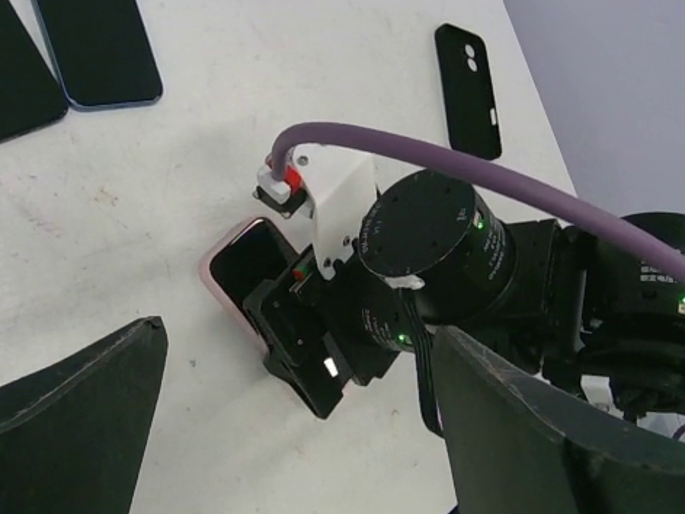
**Does the surface at (329, 25) sit beyond the 120 cm mark from the camera? Return a boolean.**
false

**Along the viewing direction, how far away is the surface at (245, 243), in cm? No need to be exact. Just the number.**
43

**Tell me the distance from the camera to the surface at (554, 24). I need it in cm. No need to be exact. Just the number.**
75

**Find the distance between the surface at (549, 198) and the camera. I need it in cm. No need to be exact. Just the number.**
19

